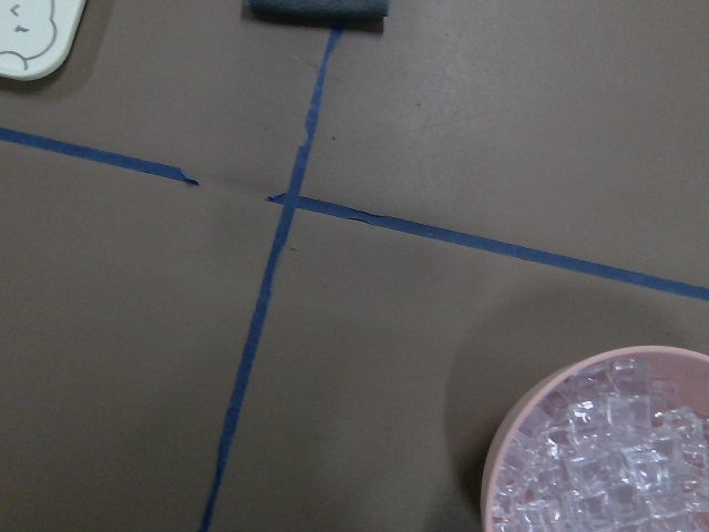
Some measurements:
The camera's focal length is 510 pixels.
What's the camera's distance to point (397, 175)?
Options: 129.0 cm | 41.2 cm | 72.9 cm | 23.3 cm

41.2 cm

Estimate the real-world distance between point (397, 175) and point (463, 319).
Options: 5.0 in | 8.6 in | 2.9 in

5.0 in

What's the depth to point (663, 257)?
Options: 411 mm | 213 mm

411 mm

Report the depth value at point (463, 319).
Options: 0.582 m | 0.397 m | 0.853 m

0.397 m

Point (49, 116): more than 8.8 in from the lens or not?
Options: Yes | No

Yes

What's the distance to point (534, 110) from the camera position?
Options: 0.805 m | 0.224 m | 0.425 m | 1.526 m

0.425 m

